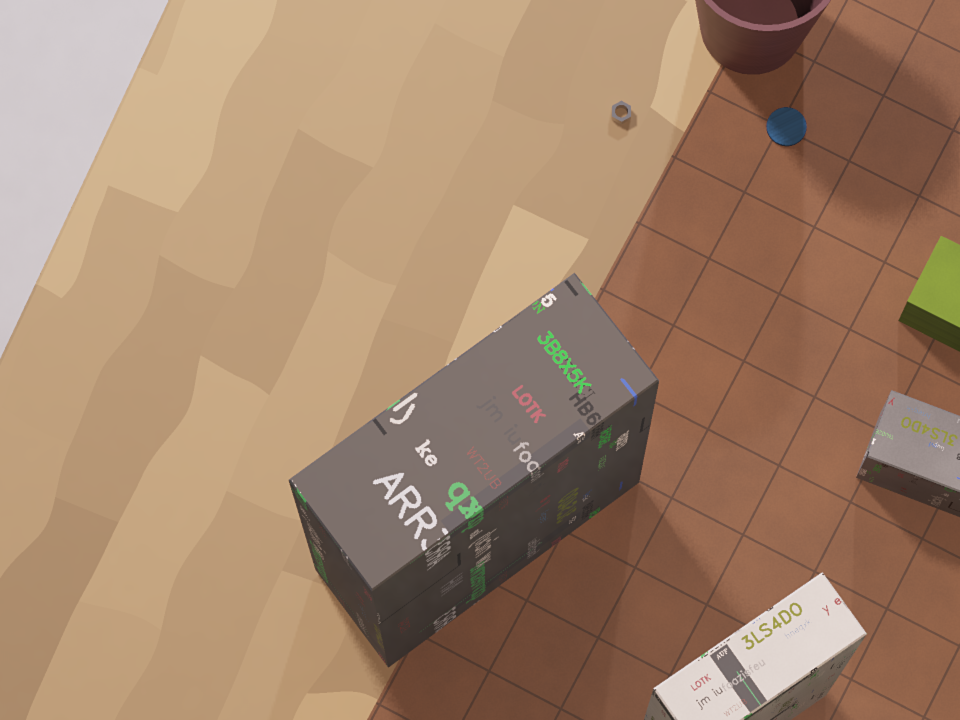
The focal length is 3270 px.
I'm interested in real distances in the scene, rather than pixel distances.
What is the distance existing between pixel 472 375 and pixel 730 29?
0.881 ft

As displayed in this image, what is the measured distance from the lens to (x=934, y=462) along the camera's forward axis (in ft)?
5.048

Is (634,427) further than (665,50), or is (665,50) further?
(665,50)

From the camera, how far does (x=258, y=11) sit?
1649 millimetres

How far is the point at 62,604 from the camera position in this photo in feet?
5.168

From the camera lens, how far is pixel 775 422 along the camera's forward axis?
1.593m

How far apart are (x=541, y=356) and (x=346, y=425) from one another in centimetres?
23.1

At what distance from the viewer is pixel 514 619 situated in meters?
1.570

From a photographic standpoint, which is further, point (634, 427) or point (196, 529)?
point (196, 529)

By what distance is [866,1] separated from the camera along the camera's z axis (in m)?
1.647

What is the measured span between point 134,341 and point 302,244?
9.6 centimetres

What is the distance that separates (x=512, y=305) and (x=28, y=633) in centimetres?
28.5

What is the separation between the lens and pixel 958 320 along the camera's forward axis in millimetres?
1567

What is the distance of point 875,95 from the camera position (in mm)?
1634

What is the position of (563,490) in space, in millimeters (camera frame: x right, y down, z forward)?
(37, 58, 1462)

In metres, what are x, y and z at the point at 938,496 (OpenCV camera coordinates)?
(0.219, 0.065, 1.558)
